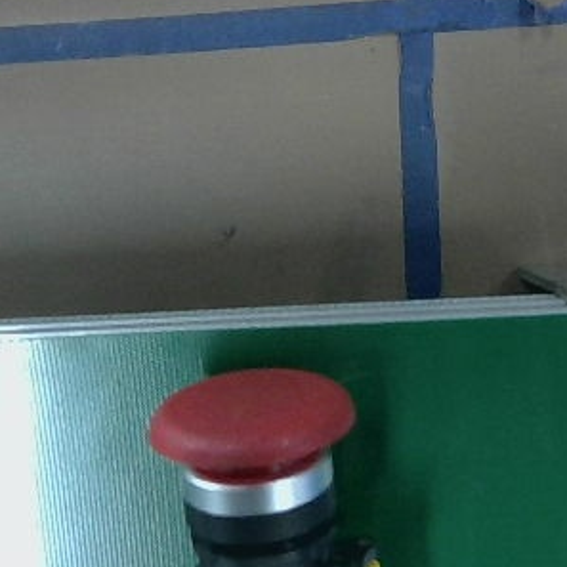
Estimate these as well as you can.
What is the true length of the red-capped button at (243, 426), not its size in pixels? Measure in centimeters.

Roughly 3.9cm at its longest.

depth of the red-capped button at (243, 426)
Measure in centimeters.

I'd say 16.6cm.

